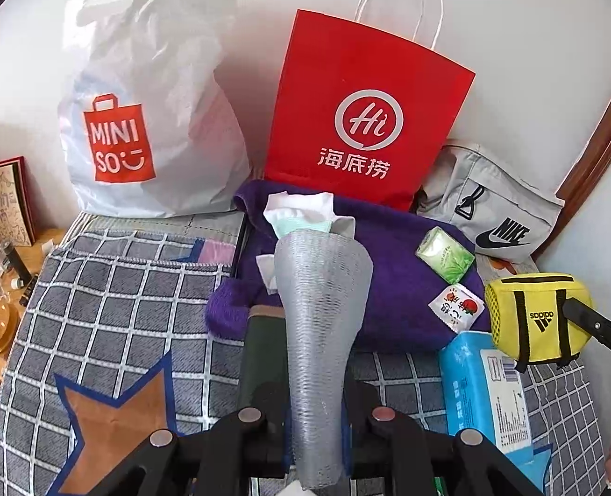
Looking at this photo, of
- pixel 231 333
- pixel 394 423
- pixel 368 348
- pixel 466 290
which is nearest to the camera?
pixel 394 423

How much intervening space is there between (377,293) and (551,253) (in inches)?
24.93

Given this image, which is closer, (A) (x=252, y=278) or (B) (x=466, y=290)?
(A) (x=252, y=278)

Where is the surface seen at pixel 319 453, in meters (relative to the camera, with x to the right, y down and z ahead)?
(0.004, 0.064, 0.074)

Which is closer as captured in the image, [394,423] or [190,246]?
[394,423]

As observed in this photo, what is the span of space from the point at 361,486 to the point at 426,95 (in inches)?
16.68

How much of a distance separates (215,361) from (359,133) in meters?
0.304

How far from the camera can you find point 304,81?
0.952ft

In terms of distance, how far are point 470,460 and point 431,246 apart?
366 millimetres

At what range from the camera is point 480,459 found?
0.046 metres

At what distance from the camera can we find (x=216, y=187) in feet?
1.102

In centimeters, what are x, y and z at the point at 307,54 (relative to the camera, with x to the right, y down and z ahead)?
(0.0, -21.7, 26.6)

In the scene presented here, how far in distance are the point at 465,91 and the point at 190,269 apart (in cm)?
40.0

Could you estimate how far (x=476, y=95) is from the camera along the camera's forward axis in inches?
15.42

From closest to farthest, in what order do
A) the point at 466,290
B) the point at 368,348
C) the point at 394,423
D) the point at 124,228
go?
the point at 394,423
the point at 368,348
the point at 124,228
the point at 466,290

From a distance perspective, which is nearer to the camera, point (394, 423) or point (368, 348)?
point (394, 423)

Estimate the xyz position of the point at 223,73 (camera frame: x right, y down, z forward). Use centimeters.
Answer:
(-12.0, -26.3, 35.8)

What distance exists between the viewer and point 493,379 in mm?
220

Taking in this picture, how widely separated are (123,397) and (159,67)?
29.0 cm

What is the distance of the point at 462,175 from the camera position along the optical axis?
395 millimetres

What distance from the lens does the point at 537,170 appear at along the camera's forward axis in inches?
19.44

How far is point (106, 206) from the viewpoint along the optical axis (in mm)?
311

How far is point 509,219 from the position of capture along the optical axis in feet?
1.328
